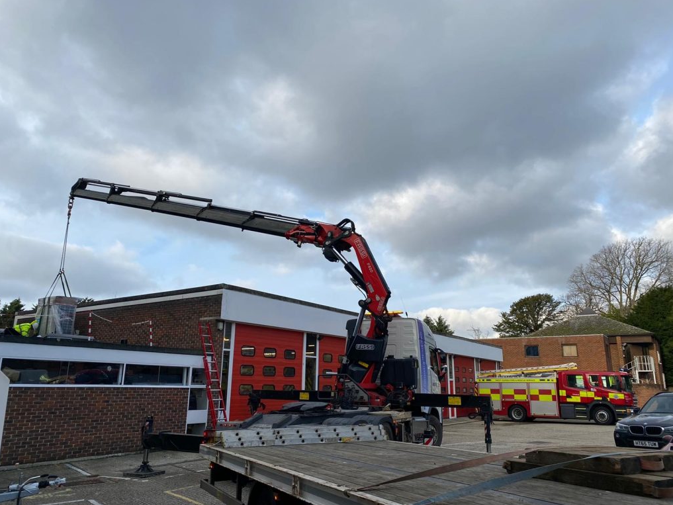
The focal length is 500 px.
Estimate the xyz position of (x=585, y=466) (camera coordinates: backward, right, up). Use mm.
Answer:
(-3154, 1568, -1344)

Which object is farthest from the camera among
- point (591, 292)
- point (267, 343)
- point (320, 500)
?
point (591, 292)

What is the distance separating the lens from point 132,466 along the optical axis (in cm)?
952

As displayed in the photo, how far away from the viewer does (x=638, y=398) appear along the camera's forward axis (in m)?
33.9

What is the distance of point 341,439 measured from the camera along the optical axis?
5.75 m

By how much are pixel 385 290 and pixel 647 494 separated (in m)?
9.04

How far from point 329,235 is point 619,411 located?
49.2ft

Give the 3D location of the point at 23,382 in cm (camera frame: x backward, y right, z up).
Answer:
(-971, -606, -253)

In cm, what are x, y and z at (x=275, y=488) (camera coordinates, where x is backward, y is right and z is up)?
(-400, -49, -189)

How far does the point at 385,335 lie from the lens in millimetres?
11580

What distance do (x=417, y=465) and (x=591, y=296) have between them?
173ft

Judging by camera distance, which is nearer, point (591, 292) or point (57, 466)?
point (57, 466)

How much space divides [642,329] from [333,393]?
3609cm

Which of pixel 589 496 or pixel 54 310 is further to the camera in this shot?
pixel 54 310

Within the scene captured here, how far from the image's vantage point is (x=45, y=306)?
12.5 metres

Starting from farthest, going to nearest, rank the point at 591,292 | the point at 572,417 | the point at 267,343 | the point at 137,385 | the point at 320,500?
the point at 591,292
the point at 572,417
the point at 267,343
the point at 137,385
the point at 320,500

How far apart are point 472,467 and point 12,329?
36.3ft

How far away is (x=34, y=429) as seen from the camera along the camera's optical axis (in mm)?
9661

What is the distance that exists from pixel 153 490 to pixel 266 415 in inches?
78.5

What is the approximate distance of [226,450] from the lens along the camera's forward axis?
16.5ft

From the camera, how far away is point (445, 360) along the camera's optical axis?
42.0 feet

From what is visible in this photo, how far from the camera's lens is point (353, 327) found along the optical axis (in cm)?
1206
